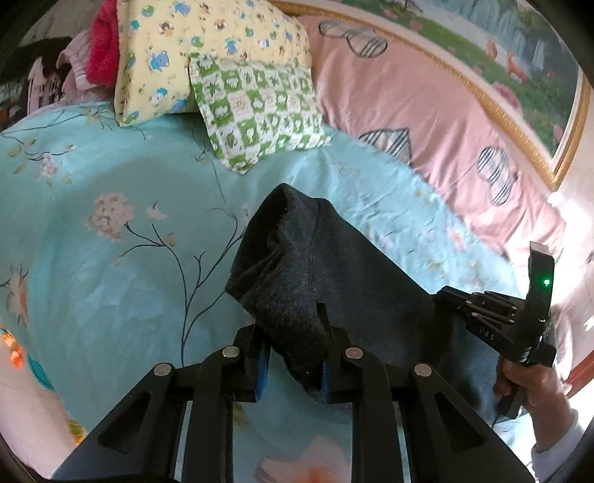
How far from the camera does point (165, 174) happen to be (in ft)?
0.835

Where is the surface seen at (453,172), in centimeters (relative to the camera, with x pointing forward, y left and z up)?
(53.2, -48.6, 23.1)

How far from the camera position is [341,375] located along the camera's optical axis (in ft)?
0.223

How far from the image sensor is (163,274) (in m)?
0.173

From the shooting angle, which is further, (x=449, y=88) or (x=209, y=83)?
(x=449, y=88)

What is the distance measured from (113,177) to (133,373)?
0.729ft

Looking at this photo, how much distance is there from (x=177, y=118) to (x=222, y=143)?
15.1 centimetres

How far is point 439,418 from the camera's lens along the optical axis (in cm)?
4.1

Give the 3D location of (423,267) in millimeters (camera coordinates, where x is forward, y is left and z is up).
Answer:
(356, -234, -32)

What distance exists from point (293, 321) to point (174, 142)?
35.9cm

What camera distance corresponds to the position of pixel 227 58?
30.1 centimetres

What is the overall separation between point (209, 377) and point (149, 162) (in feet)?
0.992

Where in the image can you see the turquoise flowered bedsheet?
[111, 260]

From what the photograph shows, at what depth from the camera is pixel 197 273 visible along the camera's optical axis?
18.9 cm

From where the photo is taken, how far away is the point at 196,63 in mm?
263

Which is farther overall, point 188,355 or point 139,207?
point 139,207

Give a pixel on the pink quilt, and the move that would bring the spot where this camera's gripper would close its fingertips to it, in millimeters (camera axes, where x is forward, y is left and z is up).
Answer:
(427, 123), offset (356, -381, 388)

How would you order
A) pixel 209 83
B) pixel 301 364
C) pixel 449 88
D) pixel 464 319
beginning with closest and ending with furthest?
pixel 301 364, pixel 464 319, pixel 209 83, pixel 449 88

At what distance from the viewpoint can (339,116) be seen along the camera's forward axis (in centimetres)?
56.7

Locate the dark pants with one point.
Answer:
(316, 268)
